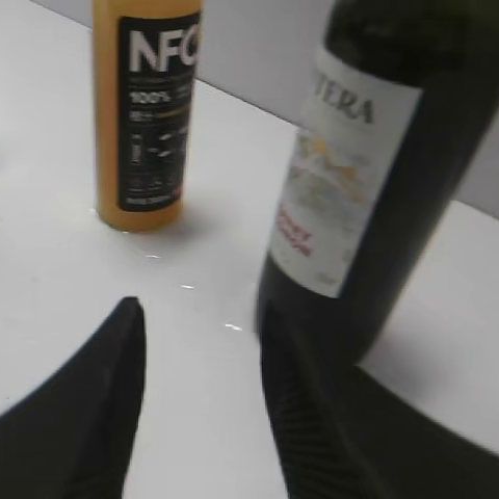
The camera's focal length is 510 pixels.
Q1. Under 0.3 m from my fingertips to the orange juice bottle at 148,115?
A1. yes

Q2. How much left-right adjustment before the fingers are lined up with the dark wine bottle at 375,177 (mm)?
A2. 54 to the right

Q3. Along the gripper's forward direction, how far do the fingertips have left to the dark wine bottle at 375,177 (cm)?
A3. 5.1

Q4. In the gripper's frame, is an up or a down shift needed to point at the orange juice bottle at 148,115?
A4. up

